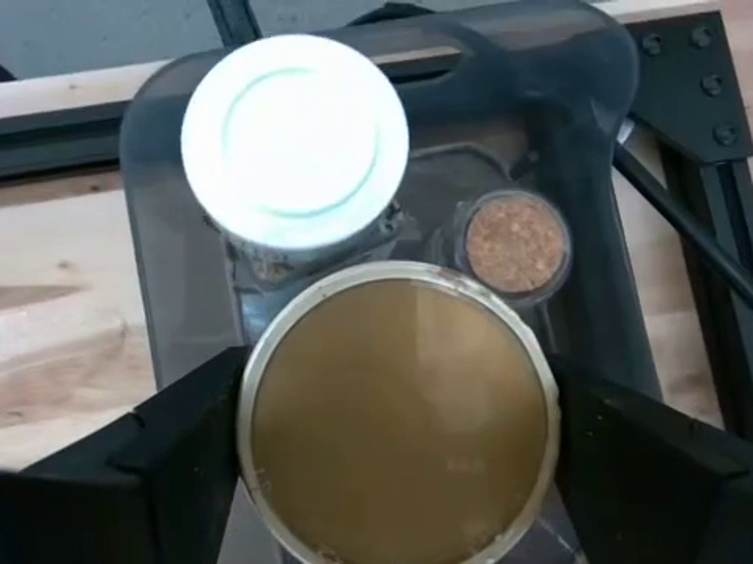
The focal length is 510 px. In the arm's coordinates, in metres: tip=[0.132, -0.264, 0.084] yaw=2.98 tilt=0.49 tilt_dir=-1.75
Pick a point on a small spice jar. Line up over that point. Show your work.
Small spice jar: pixel (515, 241)
Spot straight below the gripper: (396, 372)
Offset right in the picture ≈ 0.041 m
Offset up in the picture ≈ 0.037 m
Picture right, in the arm's axes = (cos(yaw), sin(yaw)) = (cos(2.98), sin(2.98)) = (-0.987, 0.161)
Picture up, in the arm's axes = (-sin(yaw), cos(yaw)) = (-0.161, -0.987)
Move = offset right * picture right + offset up * picture up = 0.041 * (-0.987, 0.161) + 0.037 * (-0.161, -0.987) = (-0.046, -0.030) m
Target = tip + move = (0.132, -0.264) + (-0.046, -0.030) = (0.086, -0.294) m
Distance to move = sqrt((-0.046)^2 + (-0.030)^2) = 0.055 m
Lined up before the move (within 0.02 m)? 0.055 >= 0.02, so no
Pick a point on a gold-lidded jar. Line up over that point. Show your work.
Gold-lidded jar: pixel (393, 410)
Spot straight below the gripper: (396, 372)
Offset right in the picture ≈ -0.002 m
Offset up in the picture ≈ -0.006 m
Picture right, in the arm's axes = (cos(yaw), sin(yaw)) = (cos(2.98), sin(2.98)) = (-0.987, 0.161)
Picture up, in the arm's axes = (-sin(yaw), cos(yaw)) = (-0.161, -0.987)
Move = offset right * picture right + offset up * picture up = -0.002 * (-0.987, 0.161) + (-0.006) * (-0.161, -0.987) = (0.003, 0.006) m
Target = tip + move = (0.132, -0.264) + (0.003, 0.006) = (0.135, -0.258) m
Distance to move = sqrt(0.003^2 + 0.006^2) = 0.007 m
Lined up before the move (within 0.02 m)? 0.007 < 0.02, so yes
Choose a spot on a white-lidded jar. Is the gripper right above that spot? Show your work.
White-lidded jar: pixel (296, 141)
Spot straight below the gripper: (396, 372)
Offset right in the picture ≈ -0.021 m
Offset up in the picture ≈ 0.045 m
Picture right, in the arm's axes = (cos(yaw), sin(yaw)) = (cos(2.98), sin(2.98)) = (-0.987, 0.161)
Picture up, in the arm's axes = (-sin(yaw), cos(yaw)) = (-0.161, -0.987)
Move = offset right * picture right + offset up * picture up = -0.021 * (-0.987, 0.161) + 0.045 * (-0.161, -0.987) = (0.013, -0.048) m
Target = tip + move = (0.132, -0.264) + (0.013, -0.048) = (0.145, -0.312) m
Distance to move = sqrt(0.013^2 + (-0.048)^2) = 0.050 m
Lined up (within 0.02 m)? 0.050 >= 0.02, so no
